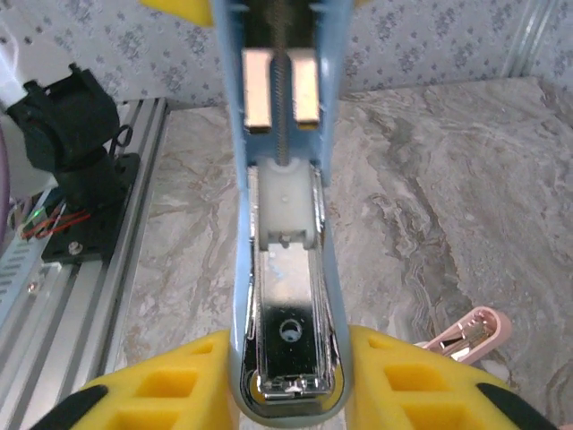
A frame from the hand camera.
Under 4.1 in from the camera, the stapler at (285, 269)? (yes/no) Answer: Yes.
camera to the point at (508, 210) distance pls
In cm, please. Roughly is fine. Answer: 40 cm.
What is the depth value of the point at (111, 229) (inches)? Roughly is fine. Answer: 15 in.
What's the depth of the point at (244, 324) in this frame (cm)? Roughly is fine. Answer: 8 cm.
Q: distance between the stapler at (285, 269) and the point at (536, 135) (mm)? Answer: 586 mm.
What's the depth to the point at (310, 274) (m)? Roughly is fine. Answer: 0.08 m.
